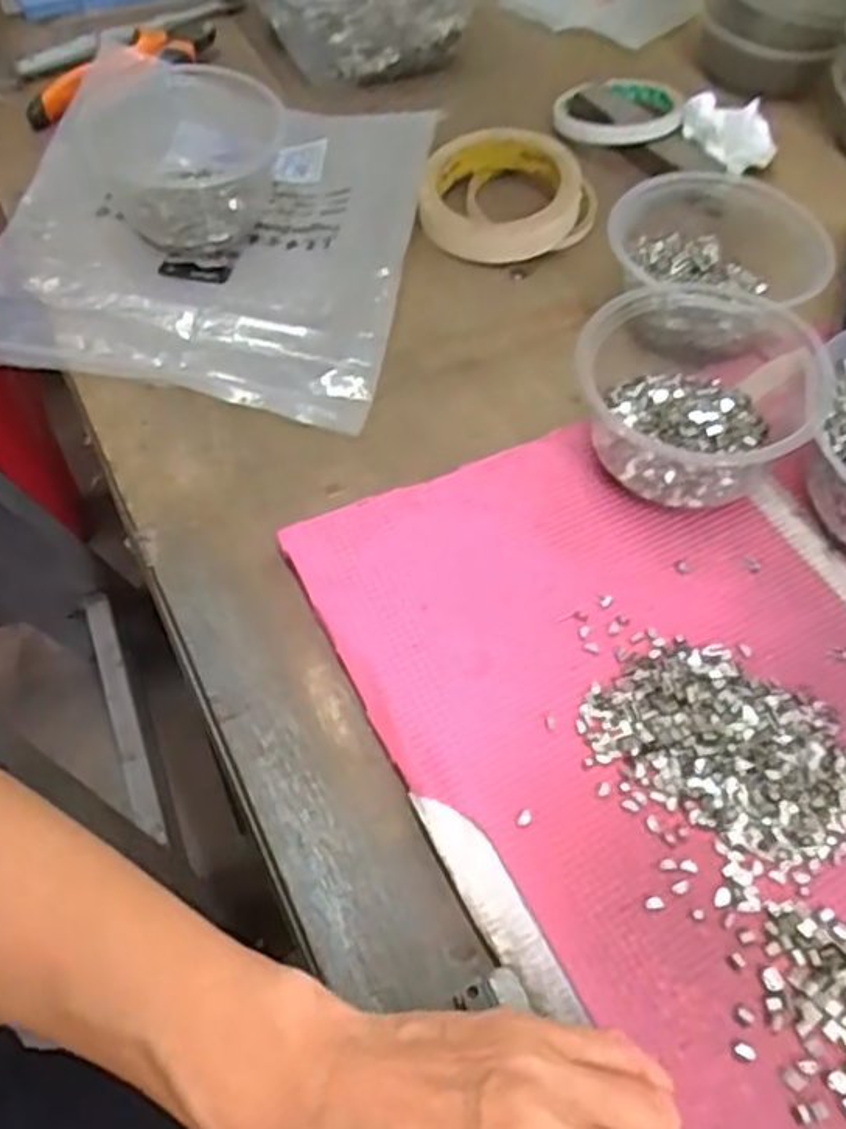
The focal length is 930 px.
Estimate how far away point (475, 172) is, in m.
0.567
